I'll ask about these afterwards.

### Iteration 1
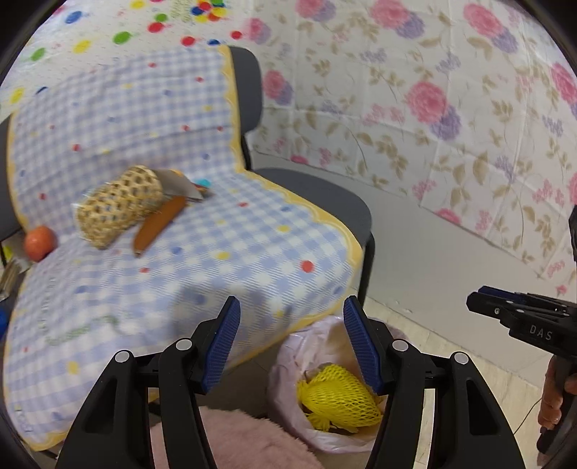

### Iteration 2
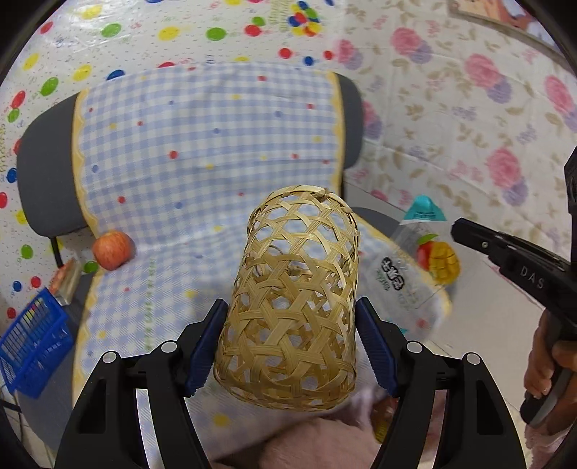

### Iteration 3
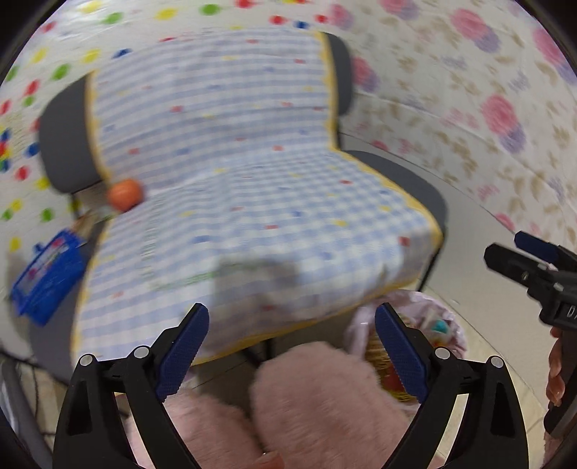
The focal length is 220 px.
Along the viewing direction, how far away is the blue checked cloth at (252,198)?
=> 34.8 centimetres
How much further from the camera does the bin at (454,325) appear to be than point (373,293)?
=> 7.1 centimetres
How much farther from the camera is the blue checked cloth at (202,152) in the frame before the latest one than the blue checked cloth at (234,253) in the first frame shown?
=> 9.8 centimetres
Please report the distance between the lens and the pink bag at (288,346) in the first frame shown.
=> 35.1 centimetres
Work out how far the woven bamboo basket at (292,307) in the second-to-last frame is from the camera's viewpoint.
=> 8.8 centimetres
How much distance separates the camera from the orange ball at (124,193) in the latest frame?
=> 35.4 centimetres
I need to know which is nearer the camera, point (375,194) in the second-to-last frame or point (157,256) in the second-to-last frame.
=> point (157,256) in the second-to-last frame
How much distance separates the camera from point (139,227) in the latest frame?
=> 32.4 centimetres
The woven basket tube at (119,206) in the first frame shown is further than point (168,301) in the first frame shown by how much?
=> 4.9 centimetres
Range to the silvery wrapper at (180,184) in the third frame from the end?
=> 31.5 centimetres
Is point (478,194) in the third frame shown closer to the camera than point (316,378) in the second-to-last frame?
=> no
